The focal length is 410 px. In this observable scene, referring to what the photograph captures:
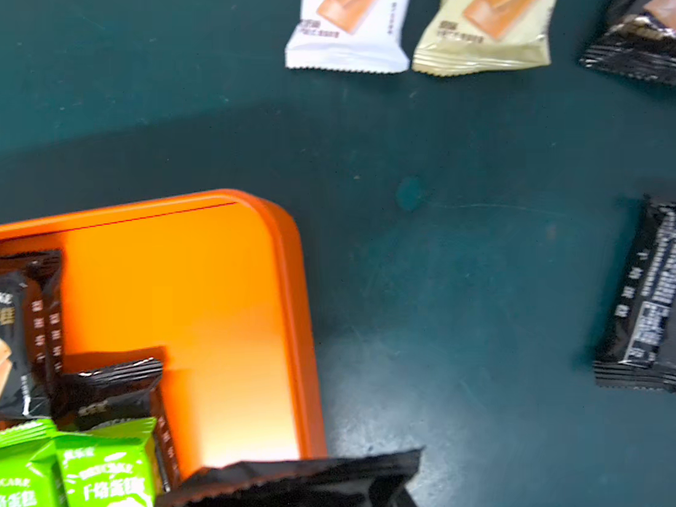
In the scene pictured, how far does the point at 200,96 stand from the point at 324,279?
10.9 cm

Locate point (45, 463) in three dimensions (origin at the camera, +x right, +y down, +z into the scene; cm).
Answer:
(-14.4, 9.6, 17.9)

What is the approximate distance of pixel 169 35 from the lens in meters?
0.211

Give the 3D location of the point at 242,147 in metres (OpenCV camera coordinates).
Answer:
(-0.050, -0.050, 0.208)

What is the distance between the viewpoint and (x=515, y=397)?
0.209 metres

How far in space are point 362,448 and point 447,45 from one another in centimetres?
17.9

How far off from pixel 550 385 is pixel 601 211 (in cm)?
7.7

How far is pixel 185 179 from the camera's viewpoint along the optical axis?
208 mm

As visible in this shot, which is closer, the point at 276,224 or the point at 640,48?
the point at 276,224

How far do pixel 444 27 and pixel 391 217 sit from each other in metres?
0.078

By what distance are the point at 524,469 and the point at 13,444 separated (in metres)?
0.249

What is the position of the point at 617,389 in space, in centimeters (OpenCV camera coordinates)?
(12.6, 5.9, 21.0)

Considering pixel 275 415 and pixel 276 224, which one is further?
pixel 275 415

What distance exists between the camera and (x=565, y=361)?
208 mm

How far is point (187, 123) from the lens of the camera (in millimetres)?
209

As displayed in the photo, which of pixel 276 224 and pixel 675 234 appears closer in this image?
pixel 276 224

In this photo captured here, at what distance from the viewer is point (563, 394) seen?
20.9 centimetres

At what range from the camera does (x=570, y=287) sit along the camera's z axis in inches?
8.17

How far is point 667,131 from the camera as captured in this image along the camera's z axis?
20.9cm

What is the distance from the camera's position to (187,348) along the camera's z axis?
0.207 meters

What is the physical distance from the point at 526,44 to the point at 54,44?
0.766 feet
